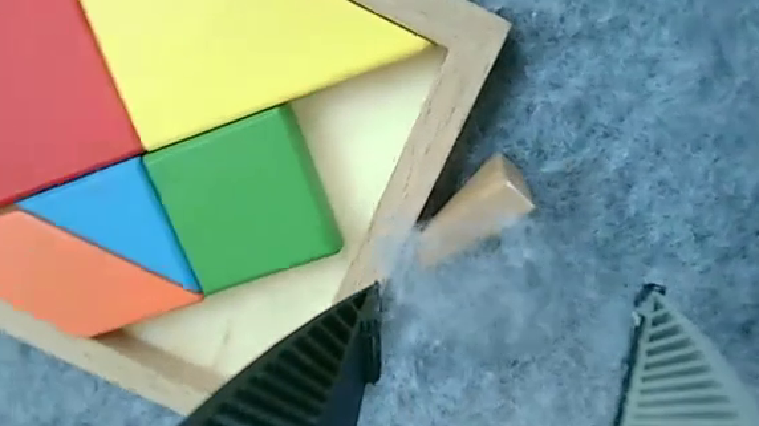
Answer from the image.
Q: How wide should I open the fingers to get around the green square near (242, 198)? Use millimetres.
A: around 36 millimetres
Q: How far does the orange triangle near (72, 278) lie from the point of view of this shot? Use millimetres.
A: around 145 millimetres
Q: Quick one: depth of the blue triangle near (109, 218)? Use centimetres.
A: around 13.9 centimetres
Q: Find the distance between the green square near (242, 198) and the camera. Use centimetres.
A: around 13.4 centimetres
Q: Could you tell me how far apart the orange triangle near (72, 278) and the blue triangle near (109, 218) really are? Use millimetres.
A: around 20 millimetres
